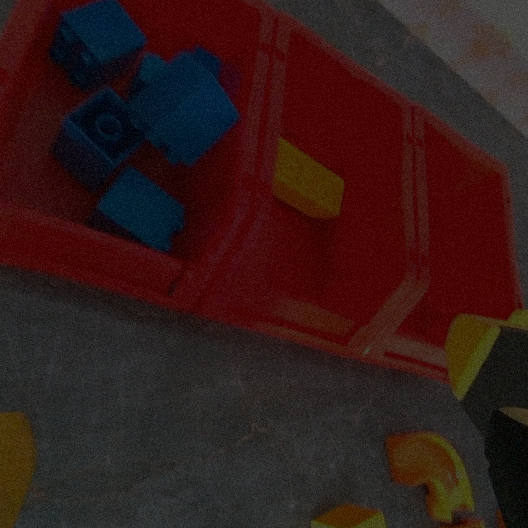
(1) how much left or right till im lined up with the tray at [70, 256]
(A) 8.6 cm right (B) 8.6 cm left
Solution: (B) 8.6 cm left
